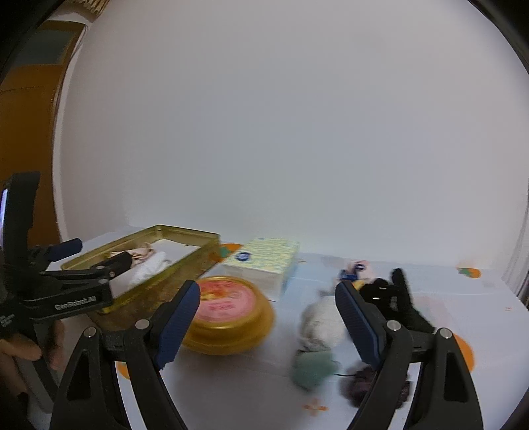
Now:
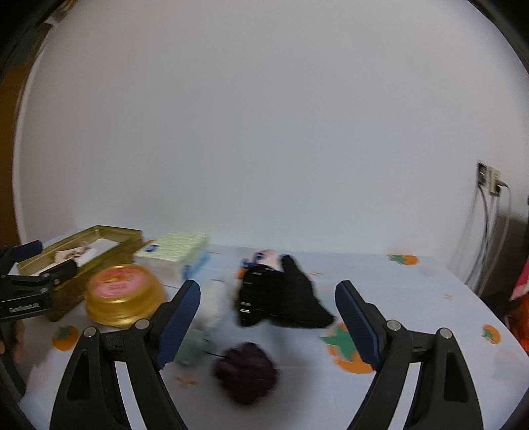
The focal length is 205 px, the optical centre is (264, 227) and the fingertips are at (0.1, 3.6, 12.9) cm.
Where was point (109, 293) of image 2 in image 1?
[213, 316]
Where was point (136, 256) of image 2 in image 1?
[226, 265]
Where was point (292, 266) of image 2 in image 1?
[401, 279]
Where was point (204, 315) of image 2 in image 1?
[331, 334]
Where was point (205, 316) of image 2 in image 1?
[335, 336]
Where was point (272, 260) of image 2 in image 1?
[370, 272]
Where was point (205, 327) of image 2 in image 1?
[331, 347]
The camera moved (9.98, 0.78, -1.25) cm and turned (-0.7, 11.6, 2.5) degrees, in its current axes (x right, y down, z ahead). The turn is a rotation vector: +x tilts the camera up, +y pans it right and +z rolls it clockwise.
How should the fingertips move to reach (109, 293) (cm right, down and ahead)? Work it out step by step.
Match in image 1: (213, 316)
Lens distortion: too large to triangulate
Estimated depth ≈ 17.7 cm
Right of the camera ≈ -17.9 cm
Down from the camera ≈ 7.7 cm
From the fingertips = (right, down, depth) - fingertips = (-17.9, 7.7, 17.7) - (0.1, 3.6, 12.9) = (-18.0, 4.1, 4.8) cm
Would closing now pinch that exact spot? no
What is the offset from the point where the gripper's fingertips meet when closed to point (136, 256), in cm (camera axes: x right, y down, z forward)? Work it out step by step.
Match in image 1: (226, 265)
Lens distortion: too large to triangulate
Estimated depth ≈ 28.7 cm
Right of the camera ≈ -21.1 cm
Down from the camera ≈ 4.8 cm
From the fingertips = (right, down, depth) - fingertips = (-21.1, 4.8, 28.7) - (0.1, 3.6, 12.9) = (-21.2, 1.2, 15.8) cm
Would closing now pinch that exact spot? no
